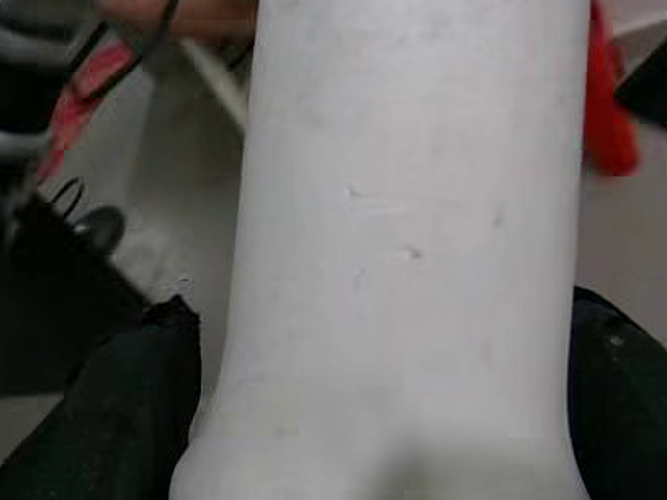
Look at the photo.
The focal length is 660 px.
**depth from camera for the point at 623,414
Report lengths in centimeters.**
roughly 7.2 cm

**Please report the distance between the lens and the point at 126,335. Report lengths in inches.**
roughly 3.2 in

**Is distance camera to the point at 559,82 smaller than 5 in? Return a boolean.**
true

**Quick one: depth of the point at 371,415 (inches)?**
roughly 2.5 in

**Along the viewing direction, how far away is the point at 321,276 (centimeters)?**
roughly 6.5 cm

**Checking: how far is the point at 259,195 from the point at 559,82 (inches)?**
roughly 1.3 in

